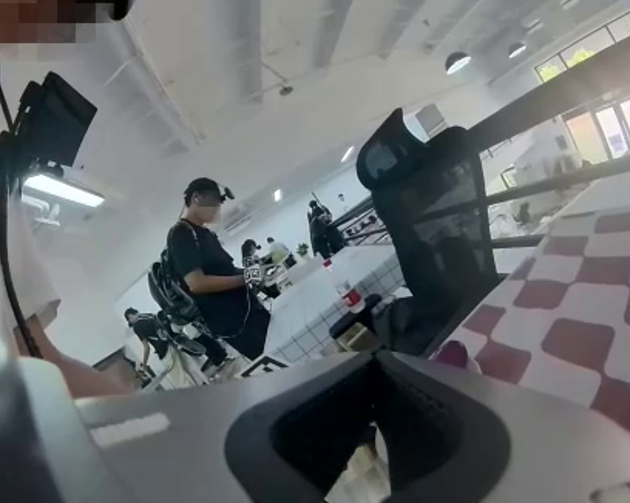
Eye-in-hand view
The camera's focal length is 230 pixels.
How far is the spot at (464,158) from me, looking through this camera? 0.47 metres.
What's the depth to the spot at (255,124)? 3.93 metres.
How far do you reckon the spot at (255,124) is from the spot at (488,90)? 5.49 metres.
